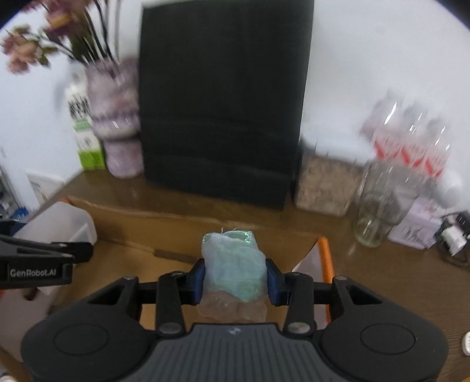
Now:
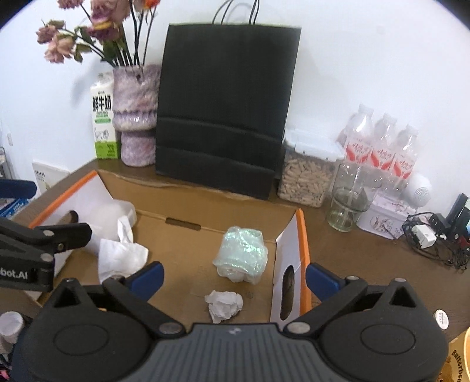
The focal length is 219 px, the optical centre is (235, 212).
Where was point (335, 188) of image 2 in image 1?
[363, 194]
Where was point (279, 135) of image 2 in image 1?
[294, 133]
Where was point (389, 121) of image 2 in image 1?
[419, 109]
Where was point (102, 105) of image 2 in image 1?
[79, 110]
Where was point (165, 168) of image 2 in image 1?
[157, 179]
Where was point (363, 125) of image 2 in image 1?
[391, 115]
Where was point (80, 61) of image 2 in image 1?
[46, 65]
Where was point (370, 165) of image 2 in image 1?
[400, 163]
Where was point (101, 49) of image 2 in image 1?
[70, 47]
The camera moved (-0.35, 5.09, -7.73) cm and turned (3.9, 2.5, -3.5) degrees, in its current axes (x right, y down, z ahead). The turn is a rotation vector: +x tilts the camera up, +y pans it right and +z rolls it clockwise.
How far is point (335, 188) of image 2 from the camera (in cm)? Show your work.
Same point in image 1: (363, 194)
Lens distortion: too large to triangulate
Depth ≈ 37.7 cm
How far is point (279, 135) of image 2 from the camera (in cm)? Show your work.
Same point in image 1: (294, 133)
Lens distortion: too large to triangulate
Depth ≈ 35.4 cm
